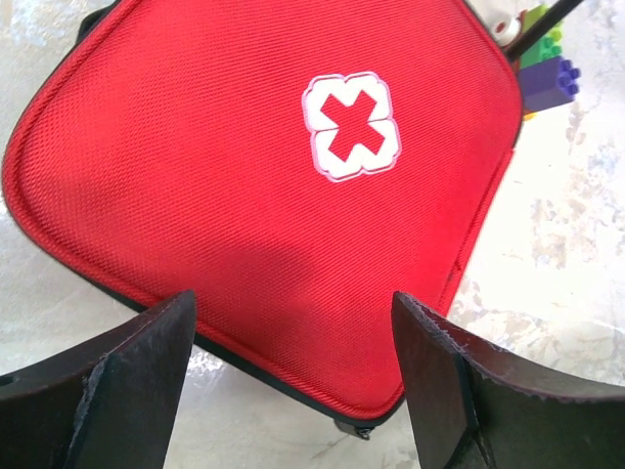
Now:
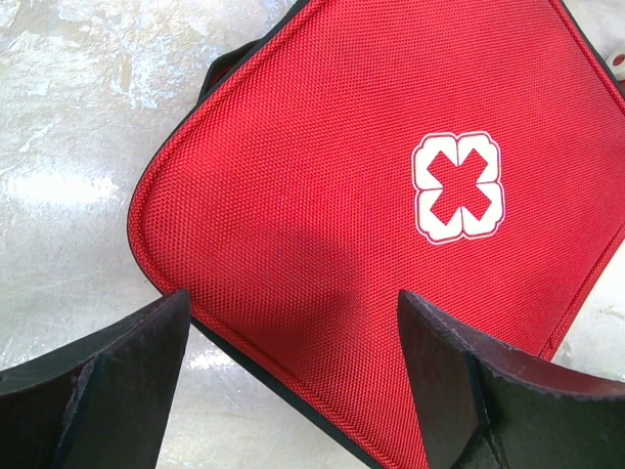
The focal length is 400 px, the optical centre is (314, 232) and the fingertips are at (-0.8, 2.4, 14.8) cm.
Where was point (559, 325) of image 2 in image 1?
[462, 248]
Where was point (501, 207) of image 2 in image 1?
[396, 142]
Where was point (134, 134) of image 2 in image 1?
[20, 73]
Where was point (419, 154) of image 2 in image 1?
[310, 96]
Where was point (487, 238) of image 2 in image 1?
[386, 171]
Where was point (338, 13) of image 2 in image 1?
out of view
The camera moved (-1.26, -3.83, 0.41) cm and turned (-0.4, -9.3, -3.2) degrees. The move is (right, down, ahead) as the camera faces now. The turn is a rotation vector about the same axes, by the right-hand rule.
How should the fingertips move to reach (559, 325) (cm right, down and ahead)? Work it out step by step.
In image 1: (462, 248)
Lens distortion: small
With the camera's turn undone = (462, 248) rotated by (0.4, 9.3, 3.2) degrees = (540, 257)
Disparity in y = 257 − 325 = -68 px
Pixels from centre = 257 − 232 = 25 px
Depth = (focal length × move down − pixels from centre × move ahead) / disparity = (400 × (-3.83) − 25 × 0.41) / (-68) = (-1532 − 10.25) / (-68) = -1542.25 / (-68) = 22.7 cm
Right of the camera ≈ 14.1 cm
Down from the camera ≈ 5.3 cm
Offset = (right, down, depth) − fingertips = (14.1, 5.3, 22.7) − (-0.8, 2.4, 14.8) = (14.9, 2.9, 7.9) cm
Is that point where the fingertips would close? no
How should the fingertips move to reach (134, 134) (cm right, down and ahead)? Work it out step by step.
In image 1: (20, 73)
Lens distortion: small
With the camera's turn undone = (20, 73) rotated by (0.4, 9.3, 3.2) degrees = (118, 72)
Disparity in y = 72 − 134 = -62 px
Pixels from centre = 72 − 232 = -160 px
Depth = (focal length × move down − pixels from centre × move ahead) / disparity = (400 × (-3.83) − (-160) × 0.41) / (-62) = (-1532 − (-65.6)) / (-62) = -1466.4 / (-62) = 23.7 cm
Right of the camera = (x − centre x) × depth / focal length = (134 − 314) × 23.7 / 400 = -10.7 cm
Down from the camera = (y − centre y) × depth / focal length = (134 − 232) × 23.7 / 400 = -5.8 cm
Offset = (right, down, depth) − fingertips = (-10.7, -5.8, 23.7) − (-0.8, 2.4, 14.8) = (-9.9, -8.2, 8.9) cm
Is that point where the fingertips would close? no
